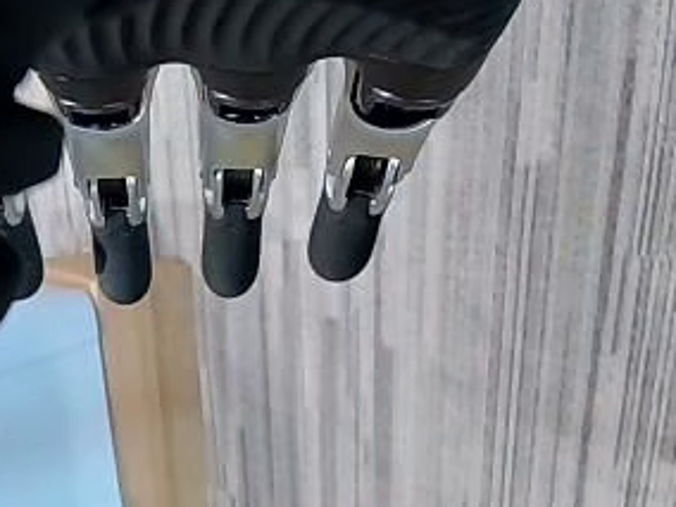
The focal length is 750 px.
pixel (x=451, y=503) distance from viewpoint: 745mm
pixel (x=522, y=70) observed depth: 607mm
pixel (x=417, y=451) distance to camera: 765mm
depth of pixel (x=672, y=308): 564mm
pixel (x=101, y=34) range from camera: 80mm
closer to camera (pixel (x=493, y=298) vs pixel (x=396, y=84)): Pixel (x=396, y=84)
